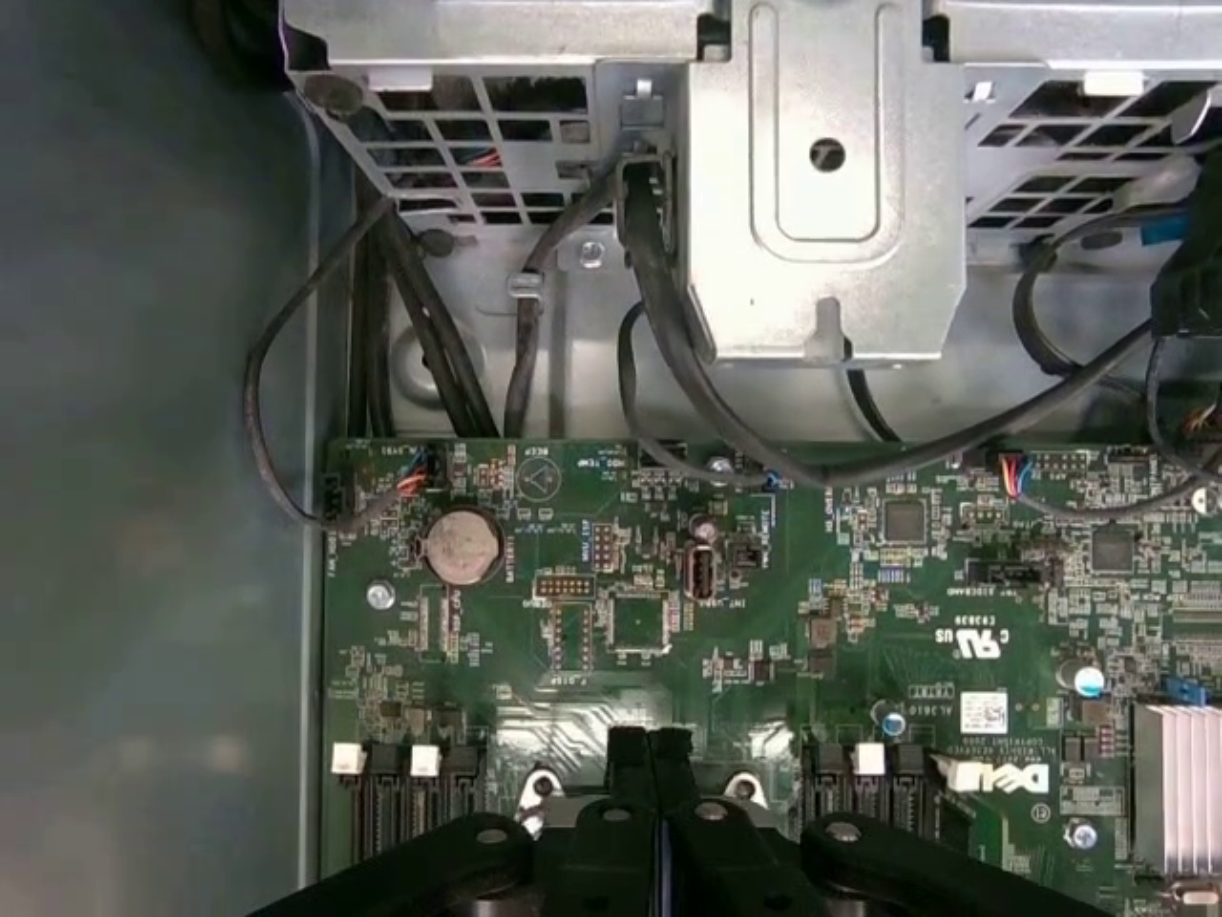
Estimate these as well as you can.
### The camera defines the axes x right, y down, z forward. What's the position of the round coin battery relative to it in cm?
(-3.9, 2.2, 20.6)

### Hey, could you tell me where the grey metal drive cage sits relative to the gripper camera? Give me x, y, z in cm, with the axes defined as x right, y down, z forward.
(3.7, -4.8, 13.1)

